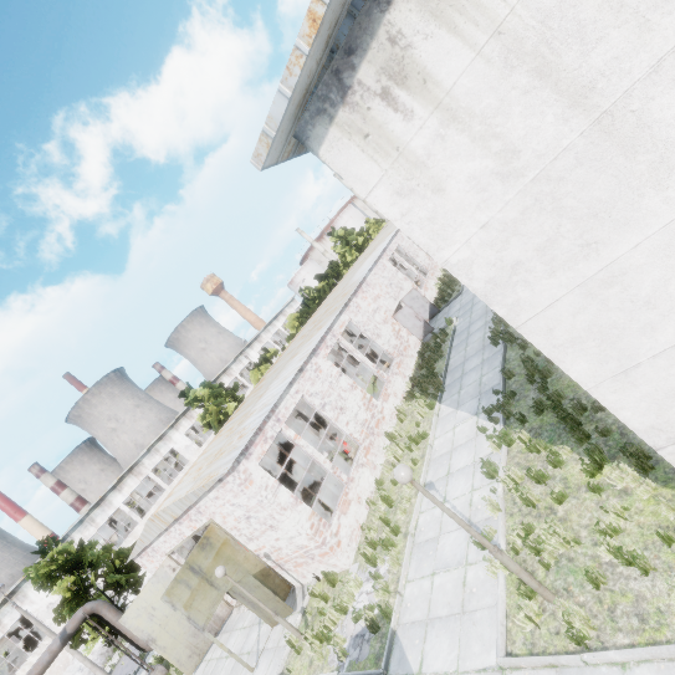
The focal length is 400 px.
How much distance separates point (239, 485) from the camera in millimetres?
12683

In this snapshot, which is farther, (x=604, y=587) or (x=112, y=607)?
(x=112, y=607)

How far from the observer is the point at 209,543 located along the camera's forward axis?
14222 mm

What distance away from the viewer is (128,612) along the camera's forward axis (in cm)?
1667

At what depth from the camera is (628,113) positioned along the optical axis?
4.10 m

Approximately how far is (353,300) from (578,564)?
16.4m

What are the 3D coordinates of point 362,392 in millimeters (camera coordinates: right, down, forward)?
(1072, 2424, 18066)

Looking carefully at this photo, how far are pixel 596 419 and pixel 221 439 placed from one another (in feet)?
44.5

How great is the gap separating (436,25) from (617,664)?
8369 millimetres

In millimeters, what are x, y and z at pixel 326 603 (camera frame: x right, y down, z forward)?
(-379, 8151, 12515)

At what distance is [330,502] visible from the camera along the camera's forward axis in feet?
50.2

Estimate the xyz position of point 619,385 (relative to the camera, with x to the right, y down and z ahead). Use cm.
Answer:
(378, 64, 563)

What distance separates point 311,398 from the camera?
52.7 ft

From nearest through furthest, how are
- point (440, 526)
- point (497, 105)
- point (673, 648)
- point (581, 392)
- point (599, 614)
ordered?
1. point (497, 105)
2. point (673, 648)
3. point (599, 614)
4. point (581, 392)
5. point (440, 526)

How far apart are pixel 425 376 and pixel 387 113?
14.4 meters

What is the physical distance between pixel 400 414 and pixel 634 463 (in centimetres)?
1047

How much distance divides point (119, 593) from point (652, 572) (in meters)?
25.3

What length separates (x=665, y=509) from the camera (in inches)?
258

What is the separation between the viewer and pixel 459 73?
4.34m

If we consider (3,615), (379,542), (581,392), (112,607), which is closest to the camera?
(581,392)

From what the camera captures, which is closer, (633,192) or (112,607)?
(633,192)

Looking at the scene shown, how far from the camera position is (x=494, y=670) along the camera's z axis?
7070 millimetres
